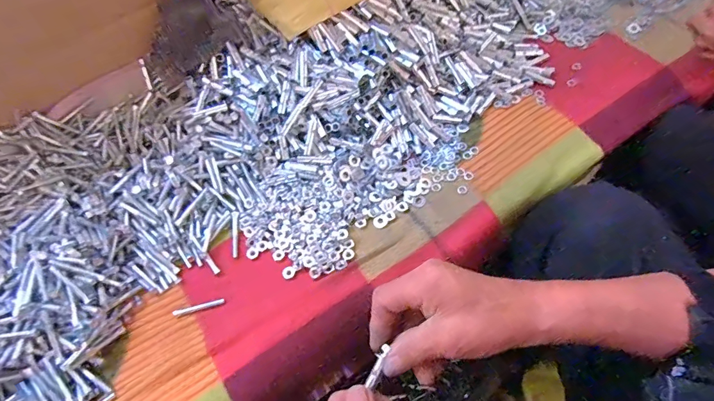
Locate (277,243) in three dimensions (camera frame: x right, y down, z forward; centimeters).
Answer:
(-9.6, 5.1, 48.6)

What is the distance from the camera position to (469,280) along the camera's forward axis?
0.323 metres

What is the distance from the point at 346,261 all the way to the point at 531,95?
0.356 meters

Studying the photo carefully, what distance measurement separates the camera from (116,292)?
460 mm

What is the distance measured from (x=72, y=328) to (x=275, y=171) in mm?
275

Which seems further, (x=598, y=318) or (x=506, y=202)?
(x=506, y=202)

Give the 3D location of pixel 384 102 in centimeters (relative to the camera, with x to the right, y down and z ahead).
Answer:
(3.6, -13.1, 53.7)

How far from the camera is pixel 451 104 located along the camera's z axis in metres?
0.561

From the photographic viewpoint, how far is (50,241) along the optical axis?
0.456 meters

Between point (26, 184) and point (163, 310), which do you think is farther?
point (26, 184)

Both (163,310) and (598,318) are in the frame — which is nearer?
(598,318)

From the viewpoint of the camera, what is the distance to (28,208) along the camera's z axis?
0.490m

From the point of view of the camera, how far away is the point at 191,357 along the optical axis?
43.5cm

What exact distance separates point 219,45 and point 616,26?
0.598m

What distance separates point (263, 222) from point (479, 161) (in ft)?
0.947

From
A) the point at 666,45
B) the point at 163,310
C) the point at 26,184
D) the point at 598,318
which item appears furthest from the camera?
the point at 666,45

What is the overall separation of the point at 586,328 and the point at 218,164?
1.436 feet

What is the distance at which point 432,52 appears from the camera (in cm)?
55.3

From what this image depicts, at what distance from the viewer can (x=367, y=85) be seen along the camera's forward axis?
527 millimetres

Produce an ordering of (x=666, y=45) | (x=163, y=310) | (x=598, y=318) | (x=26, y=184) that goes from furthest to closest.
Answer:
(x=666, y=45) → (x=26, y=184) → (x=163, y=310) → (x=598, y=318)

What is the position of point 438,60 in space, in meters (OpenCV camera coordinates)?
(0.114, -0.195, 0.560)

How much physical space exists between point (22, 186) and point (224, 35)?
0.320 m

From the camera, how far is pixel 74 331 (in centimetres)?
42.3
